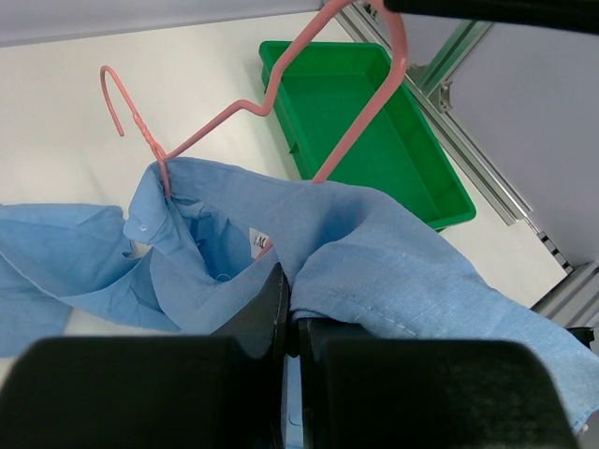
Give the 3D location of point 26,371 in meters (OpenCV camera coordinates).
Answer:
(-0.025, 0.013, 0.032)

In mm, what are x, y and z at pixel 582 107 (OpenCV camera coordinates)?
(426, -183, 546)

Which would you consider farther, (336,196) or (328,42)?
(328,42)

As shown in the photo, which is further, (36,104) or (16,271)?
(36,104)

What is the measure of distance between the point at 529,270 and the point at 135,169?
0.645 m

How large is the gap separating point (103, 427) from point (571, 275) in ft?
2.669

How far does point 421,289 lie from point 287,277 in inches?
1.92

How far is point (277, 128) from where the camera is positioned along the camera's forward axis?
588 mm

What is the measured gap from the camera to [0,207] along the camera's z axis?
0.387 m

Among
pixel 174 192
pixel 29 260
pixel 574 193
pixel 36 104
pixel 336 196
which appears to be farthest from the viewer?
pixel 574 193

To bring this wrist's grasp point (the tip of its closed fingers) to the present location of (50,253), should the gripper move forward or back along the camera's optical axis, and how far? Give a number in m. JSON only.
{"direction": "forward", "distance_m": 0.238}

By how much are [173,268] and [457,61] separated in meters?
0.584

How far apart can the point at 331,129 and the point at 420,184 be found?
0.179 m

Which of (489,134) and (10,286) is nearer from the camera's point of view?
(10,286)

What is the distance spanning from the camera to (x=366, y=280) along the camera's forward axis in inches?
3.66

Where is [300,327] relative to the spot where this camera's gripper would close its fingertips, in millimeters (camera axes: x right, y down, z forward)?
(2, 4, -65)

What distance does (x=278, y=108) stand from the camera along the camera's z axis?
0.572 metres

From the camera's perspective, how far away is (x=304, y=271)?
110 mm

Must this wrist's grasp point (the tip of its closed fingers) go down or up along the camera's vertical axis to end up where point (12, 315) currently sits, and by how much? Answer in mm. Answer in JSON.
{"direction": "down", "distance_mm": 70}

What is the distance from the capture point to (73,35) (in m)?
0.555

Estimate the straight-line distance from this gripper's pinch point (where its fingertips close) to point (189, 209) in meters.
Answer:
0.161

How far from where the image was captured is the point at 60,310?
1.257 feet

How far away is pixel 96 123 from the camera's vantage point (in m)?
0.496

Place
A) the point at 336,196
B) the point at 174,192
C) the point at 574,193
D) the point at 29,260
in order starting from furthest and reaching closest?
the point at 574,193, the point at 29,260, the point at 174,192, the point at 336,196

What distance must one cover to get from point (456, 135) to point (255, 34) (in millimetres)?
414

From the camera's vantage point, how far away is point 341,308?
0.089 meters

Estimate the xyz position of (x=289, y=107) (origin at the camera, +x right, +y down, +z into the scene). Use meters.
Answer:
(-0.016, -0.177, 0.534)
